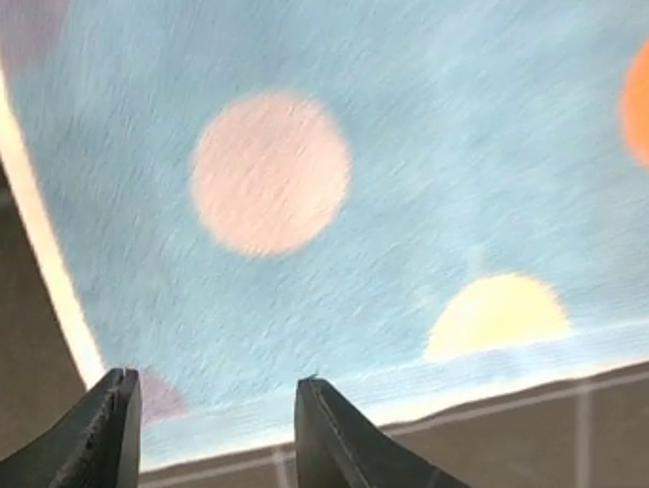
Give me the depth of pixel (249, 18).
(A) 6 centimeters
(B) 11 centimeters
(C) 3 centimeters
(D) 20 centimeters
(D) 20 centimeters
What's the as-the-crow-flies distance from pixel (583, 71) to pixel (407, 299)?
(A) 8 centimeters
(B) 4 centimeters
(A) 8 centimeters
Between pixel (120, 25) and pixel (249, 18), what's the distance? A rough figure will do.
3 centimeters
